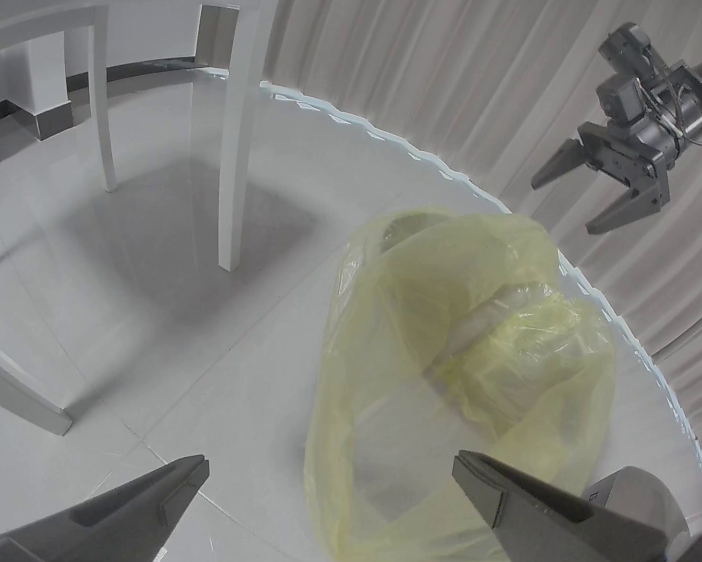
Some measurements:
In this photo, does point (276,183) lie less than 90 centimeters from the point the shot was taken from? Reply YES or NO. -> YES
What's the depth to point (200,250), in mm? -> 425 millimeters
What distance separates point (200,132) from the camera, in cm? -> 75.5 centimeters
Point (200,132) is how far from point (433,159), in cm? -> 106.4 centimeters
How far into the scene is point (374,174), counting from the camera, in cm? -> 91.6 centimeters
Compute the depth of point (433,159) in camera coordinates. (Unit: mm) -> 1325 millimeters
